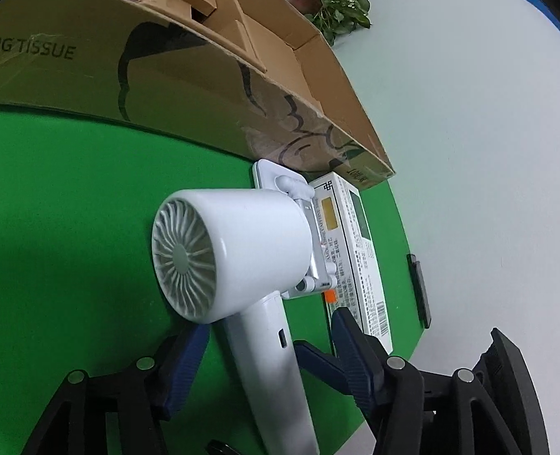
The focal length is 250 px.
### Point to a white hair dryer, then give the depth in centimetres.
column 244, row 274, 9.7 cm

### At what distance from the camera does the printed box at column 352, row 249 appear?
21.7 cm

